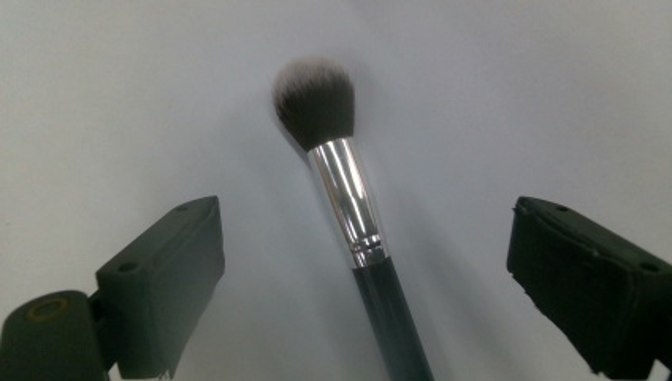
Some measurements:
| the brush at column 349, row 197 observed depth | 137 mm |
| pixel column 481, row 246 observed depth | 150 mm |
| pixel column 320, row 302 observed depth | 151 mm |
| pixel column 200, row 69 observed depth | 160 mm |
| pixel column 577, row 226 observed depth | 76 mm |
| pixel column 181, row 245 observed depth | 73 mm |
